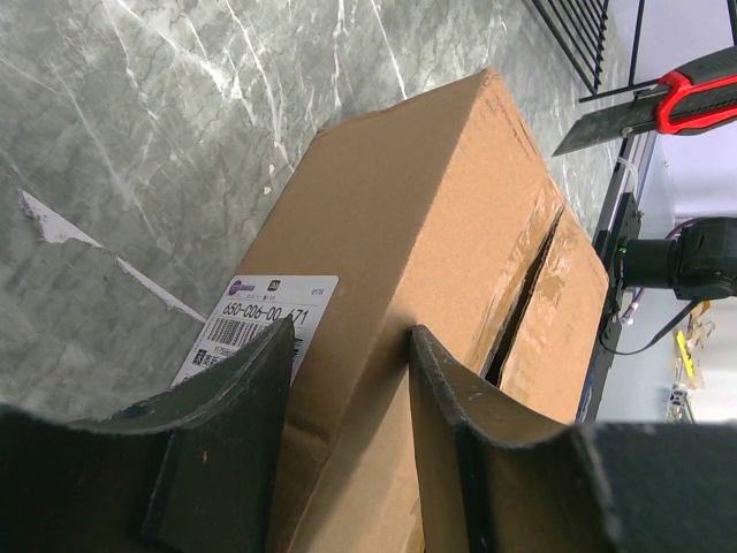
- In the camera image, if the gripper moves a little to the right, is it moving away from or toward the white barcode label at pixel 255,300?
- Away from
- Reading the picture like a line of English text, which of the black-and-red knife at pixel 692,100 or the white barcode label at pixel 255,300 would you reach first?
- The white barcode label
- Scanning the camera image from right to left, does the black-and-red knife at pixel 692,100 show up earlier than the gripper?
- Yes
